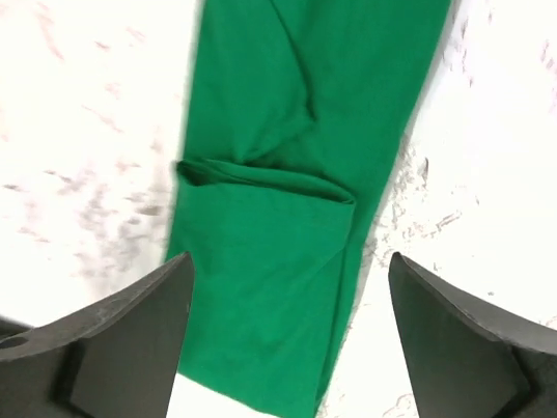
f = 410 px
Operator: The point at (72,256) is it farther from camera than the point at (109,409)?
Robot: yes
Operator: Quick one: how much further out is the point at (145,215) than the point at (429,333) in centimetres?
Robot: 27.1cm
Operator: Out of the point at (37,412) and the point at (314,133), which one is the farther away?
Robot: the point at (314,133)
